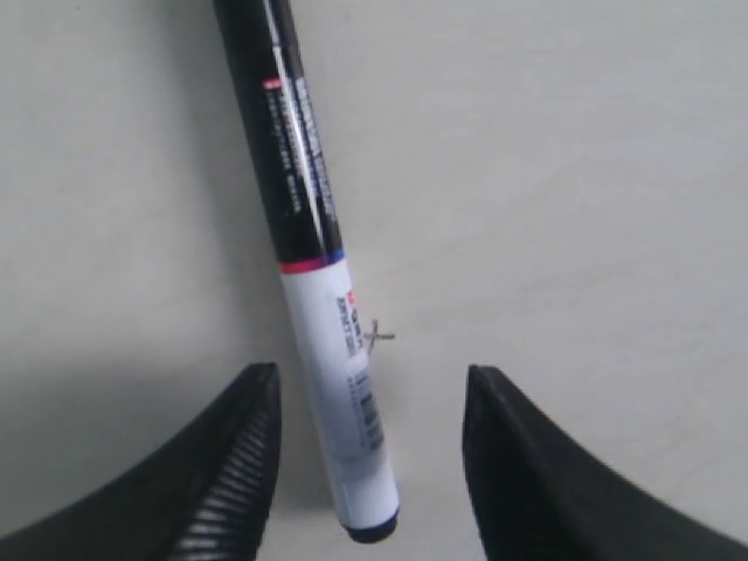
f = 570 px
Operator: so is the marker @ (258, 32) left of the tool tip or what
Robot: yes
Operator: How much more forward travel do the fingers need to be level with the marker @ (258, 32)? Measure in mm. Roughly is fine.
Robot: 15 mm
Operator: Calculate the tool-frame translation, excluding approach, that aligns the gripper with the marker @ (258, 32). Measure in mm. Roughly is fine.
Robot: left by 23 mm, up by 73 mm
